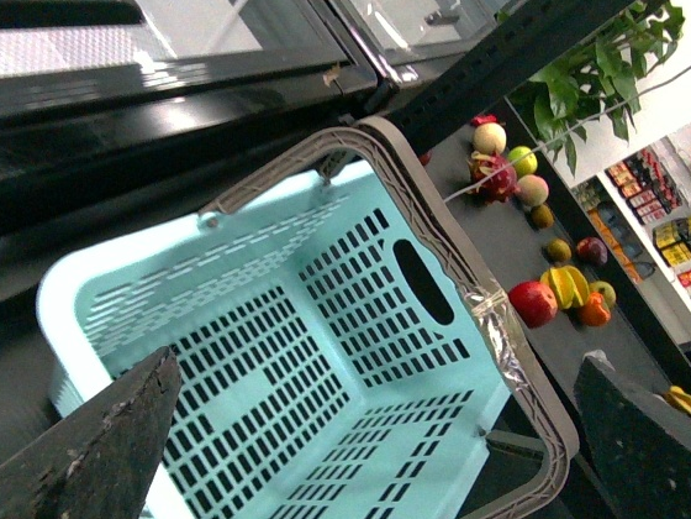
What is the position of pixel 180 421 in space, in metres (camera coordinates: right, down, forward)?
(-0.155, 0.152, 0.451)

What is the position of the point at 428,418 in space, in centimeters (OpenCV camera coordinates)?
(8.7, 16.7, 51.5)

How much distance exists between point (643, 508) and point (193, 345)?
462mm

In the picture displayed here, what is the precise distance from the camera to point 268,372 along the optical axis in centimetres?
54.5

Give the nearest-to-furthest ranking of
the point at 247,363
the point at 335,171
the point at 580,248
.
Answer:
the point at 335,171
the point at 247,363
the point at 580,248

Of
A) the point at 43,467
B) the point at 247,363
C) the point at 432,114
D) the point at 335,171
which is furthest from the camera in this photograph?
the point at 432,114

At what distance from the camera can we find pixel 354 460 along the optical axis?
19.35 inches

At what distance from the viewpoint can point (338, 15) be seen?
735mm

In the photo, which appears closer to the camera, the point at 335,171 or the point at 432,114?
the point at 335,171

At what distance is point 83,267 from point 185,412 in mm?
242

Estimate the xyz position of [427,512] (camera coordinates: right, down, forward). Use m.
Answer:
(0.060, 0.184, 0.355)

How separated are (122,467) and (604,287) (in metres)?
1.407

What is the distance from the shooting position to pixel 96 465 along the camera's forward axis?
6.5cm

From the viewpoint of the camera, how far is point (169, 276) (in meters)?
0.347

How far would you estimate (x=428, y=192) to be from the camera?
0.317 metres

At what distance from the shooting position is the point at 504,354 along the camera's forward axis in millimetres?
307

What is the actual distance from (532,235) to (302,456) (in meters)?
0.967

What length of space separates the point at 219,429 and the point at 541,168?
1.242 m

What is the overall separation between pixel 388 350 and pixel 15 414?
0.386 metres

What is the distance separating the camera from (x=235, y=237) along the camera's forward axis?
0.376 m

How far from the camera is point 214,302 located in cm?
51.8

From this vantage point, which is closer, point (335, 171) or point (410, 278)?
point (335, 171)
